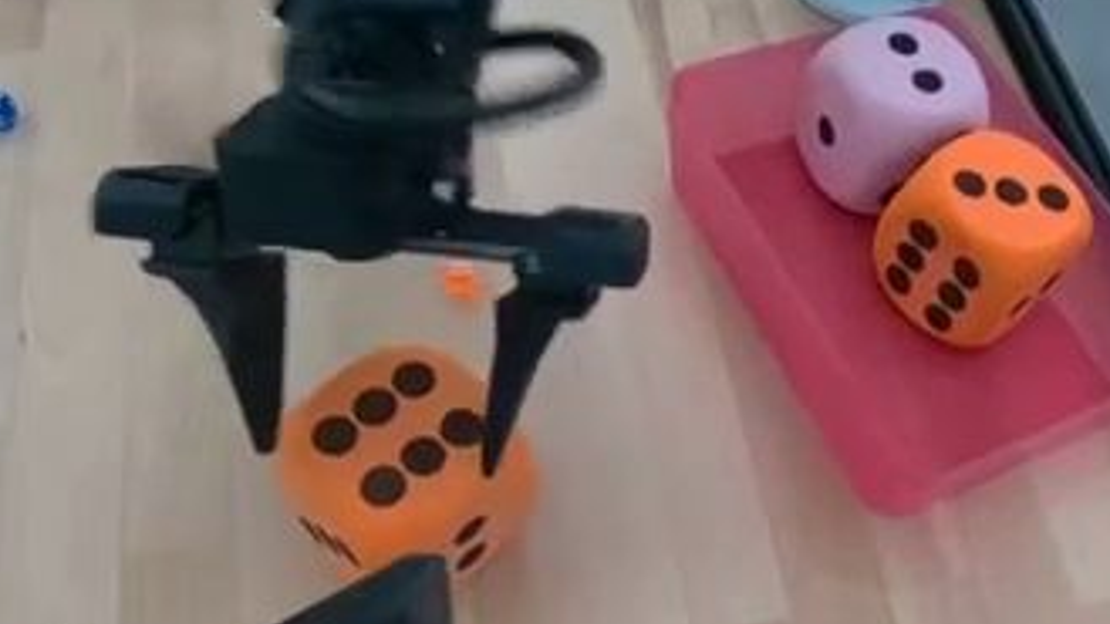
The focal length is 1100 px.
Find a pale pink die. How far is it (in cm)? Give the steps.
Pixel: (892, 102)
Opposite edges: (806, 164), (955, 43)
Apparent span = √((955 - 806)² + (164 - 43)²) = 192 px
Physical span ≈ 10.0 cm
Distance from the camera = focal length × physical span / apparent span = 1100 × 10.0 / 192 = 57.3 cm
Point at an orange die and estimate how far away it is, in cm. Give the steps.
Pixel: (980, 234)
Opposite edges: (902, 311), (1055, 159)
Apparent span = √((1055 - 902)² + (311 - 159)²) = 216 px
Physical span ≈ 10.6 cm
Distance from the camera = focal length × physical span / apparent span = 1100 × 10.6 / 216 = 54.0 cm
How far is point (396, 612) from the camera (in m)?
0.091
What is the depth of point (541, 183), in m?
0.594
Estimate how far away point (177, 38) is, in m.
0.603
